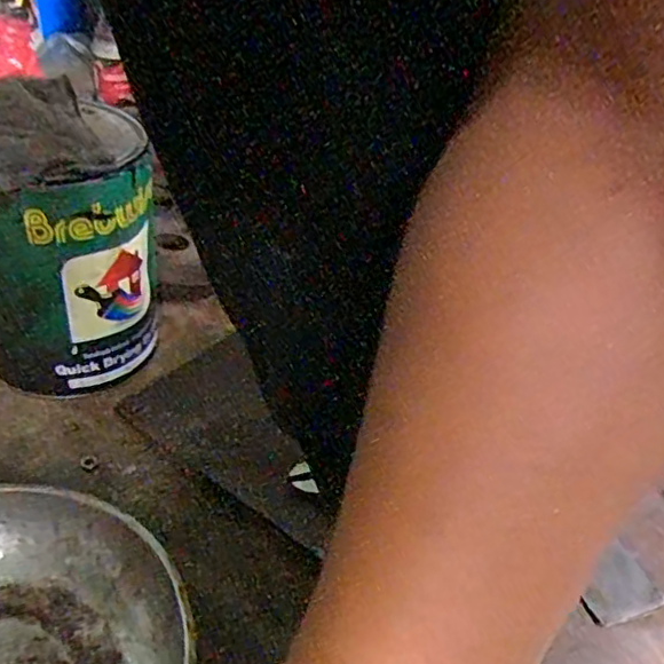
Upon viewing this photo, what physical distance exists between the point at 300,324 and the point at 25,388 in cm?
26.3

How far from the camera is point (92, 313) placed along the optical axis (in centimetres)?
56.6

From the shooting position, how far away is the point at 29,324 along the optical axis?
56.1 centimetres

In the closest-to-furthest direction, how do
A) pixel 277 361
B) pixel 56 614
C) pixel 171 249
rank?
pixel 56 614
pixel 277 361
pixel 171 249

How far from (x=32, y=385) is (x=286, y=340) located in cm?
23.8

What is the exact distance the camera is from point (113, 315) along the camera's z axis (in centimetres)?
58.2

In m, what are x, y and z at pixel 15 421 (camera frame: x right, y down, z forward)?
(-0.287, 0.082, 0.588)

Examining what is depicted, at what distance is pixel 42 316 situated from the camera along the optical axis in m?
0.558

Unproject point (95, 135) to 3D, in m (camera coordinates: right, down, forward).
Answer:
(-0.193, -0.158, 0.551)

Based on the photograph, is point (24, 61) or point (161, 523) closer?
point (161, 523)

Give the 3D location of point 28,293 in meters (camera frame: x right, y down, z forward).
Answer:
(-0.250, -0.031, 0.542)

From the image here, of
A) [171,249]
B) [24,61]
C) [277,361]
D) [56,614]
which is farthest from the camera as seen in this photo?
[24,61]

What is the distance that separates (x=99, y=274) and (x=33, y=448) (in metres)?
0.161

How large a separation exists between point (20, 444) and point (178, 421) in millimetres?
137

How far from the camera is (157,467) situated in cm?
55.5

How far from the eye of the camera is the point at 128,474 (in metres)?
0.546

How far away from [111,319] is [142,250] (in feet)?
0.220

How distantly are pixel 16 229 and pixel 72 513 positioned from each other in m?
0.220

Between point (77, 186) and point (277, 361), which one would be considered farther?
point (277, 361)

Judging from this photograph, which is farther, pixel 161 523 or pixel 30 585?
pixel 161 523

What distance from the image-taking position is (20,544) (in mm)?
455

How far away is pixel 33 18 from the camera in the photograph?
1.346 meters

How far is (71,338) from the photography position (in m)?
0.572
